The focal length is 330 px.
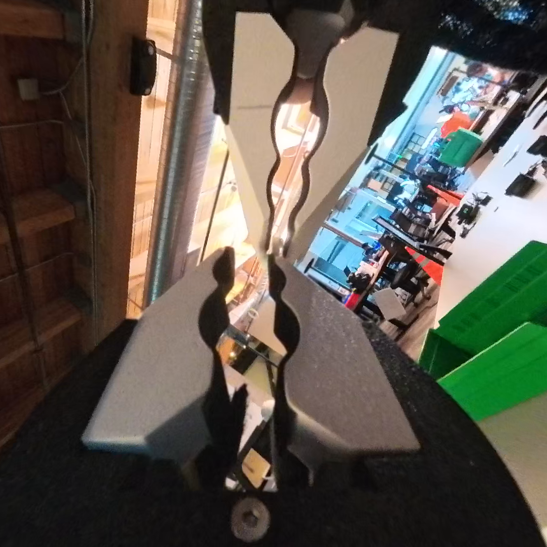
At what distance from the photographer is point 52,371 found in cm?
384.7

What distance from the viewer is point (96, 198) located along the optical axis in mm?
2620

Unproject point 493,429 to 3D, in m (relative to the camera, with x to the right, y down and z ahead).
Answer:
(0.343, 0.249, 0.543)

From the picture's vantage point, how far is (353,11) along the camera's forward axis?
0.453 feet

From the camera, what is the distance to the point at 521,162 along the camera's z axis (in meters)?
1.79

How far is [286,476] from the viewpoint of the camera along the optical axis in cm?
170.1

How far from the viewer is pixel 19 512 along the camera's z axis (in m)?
0.05

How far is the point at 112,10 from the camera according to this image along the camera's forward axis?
6.015 feet

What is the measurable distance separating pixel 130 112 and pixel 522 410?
252.5 centimetres

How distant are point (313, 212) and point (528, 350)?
0.47 metres

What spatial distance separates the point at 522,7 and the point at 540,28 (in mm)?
13

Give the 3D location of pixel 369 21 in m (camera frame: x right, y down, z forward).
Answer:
(0.036, -0.098, 0.138)

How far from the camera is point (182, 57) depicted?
221.6 cm

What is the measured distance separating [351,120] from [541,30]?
0.361 ft

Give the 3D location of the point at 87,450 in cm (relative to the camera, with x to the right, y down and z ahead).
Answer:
(-3.5, 3.4, 5.8)

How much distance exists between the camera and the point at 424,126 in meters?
5.08
